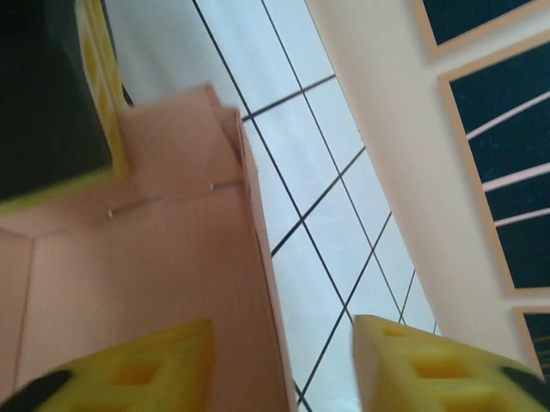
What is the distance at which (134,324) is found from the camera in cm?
12.3

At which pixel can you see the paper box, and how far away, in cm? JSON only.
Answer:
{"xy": [155, 283], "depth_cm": 12.6}

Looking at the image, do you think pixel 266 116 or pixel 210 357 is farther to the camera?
pixel 266 116

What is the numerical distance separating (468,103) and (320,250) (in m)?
0.266

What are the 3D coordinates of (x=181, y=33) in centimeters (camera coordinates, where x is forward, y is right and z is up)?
(23.8, -6.6, 12.5)

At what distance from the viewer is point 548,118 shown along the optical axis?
373 millimetres

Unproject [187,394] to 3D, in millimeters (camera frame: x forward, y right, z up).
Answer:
(72, -19, -39)

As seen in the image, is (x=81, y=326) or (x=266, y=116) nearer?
(x=81, y=326)

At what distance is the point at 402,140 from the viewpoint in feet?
1.503

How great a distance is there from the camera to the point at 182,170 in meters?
0.120

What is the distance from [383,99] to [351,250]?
0.703 feet

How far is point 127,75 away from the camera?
19.8 cm

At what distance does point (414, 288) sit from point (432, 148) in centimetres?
19.8

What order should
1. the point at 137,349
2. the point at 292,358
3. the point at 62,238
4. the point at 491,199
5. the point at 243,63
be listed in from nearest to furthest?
the point at 137,349 → the point at 62,238 → the point at 292,358 → the point at 243,63 → the point at 491,199

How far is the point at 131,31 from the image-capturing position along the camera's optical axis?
206mm

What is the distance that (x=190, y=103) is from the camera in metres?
0.098

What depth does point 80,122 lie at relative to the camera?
2.72 inches

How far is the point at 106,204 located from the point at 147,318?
0.151 ft
